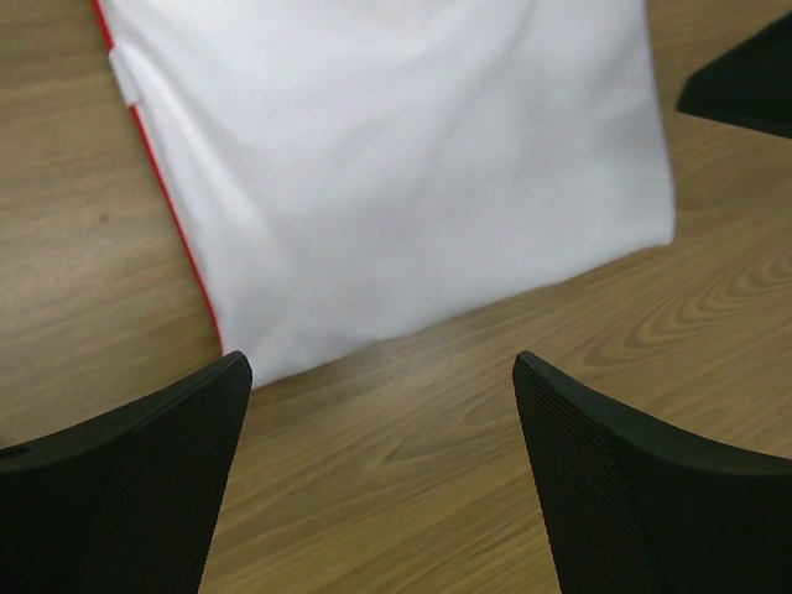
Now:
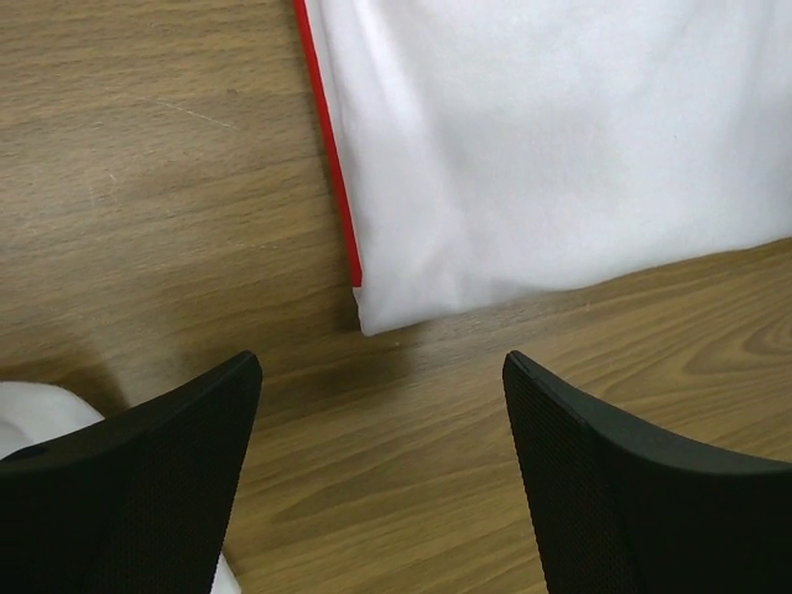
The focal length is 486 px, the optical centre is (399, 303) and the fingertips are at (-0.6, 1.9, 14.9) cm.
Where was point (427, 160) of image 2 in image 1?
[266, 252]
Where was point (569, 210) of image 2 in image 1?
[387, 277]
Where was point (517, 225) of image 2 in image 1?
[347, 293]
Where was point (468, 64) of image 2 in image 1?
[284, 178]
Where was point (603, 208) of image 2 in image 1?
[414, 271]
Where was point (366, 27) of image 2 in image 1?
[201, 161]
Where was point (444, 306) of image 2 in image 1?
[297, 365]
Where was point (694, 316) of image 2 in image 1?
[535, 341]
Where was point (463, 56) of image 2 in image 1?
[279, 173]
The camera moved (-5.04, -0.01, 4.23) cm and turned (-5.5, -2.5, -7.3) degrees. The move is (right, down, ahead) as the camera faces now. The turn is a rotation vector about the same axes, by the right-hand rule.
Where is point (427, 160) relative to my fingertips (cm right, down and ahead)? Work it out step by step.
Same point in image 1: (266, 252)
Lens distortion: small
Corrected for the turn = (266, 252) rotated by (5.5, 2.5, 7.3) degrees = (297, 190)
Parallax in x = 297 − 427 = -130 px
Pixels from centre = 297 − 399 = -102 px
Depth = (focal length × move right − pixels from centre × move ahead) ÷ parallax = (486 × (-5.04) − (-102) × 4.23) ÷ (-130) = (-2449.44 − (-431.46)) ÷ (-130) = -2017.98 ÷ (-130) = 15.5 cm
Right of the camera = (x − centre x) × depth ÷ focal length = (427 − 399) × 15.5 ÷ 486 = 0.9 cm
Down from the camera = (y − centre y) × depth ÷ focal length = (160 − 303) × 15.5 ÷ 486 = -4.6 cm
From the fingertips = (right, down, depth) − fingertips = (0.9, -4.6, 15.5) − (-0.6, 1.9, 14.9) = (1.5, -6.5, 0.6) cm
Would the fingertips close on that exact spot? no
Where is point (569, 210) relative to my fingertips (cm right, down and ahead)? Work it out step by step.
Same point in image 1: (387, 277)
Lens distortion: small
Corrected for the turn = (387, 277) rotated by (5.5, 2.5, 7.3) degrees = (415, 230)
Parallax in x = 415 − 569 = -154 px
Pixels from centre = 415 − 399 = 16 px
Depth = (focal length × move right − pixels from centre × move ahead) ÷ parallax = (486 × (-5.04) − 16 × 4.23) ÷ (-154) = (-2449.44 − 67.68) ÷ (-154) = -2517.12 ÷ (-154) = 16.3 cm
Right of the camera = (x − centre x) × depth ÷ focal length = (569 − 399) × 16.3 ÷ 486 = 5.7 cm
Down from the camera = (y − centre y) × depth ÷ focal length = (210 − 303) × 16.3 ÷ 486 = -3.1 cm
From the fingertips = (right, down, depth) − fingertips = (5.7, -3.1, 16.3) − (-0.6, 1.9, 14.9) = (6.3, -5.0, 1.4) cm
Would the fingertips close on that exact spot? no
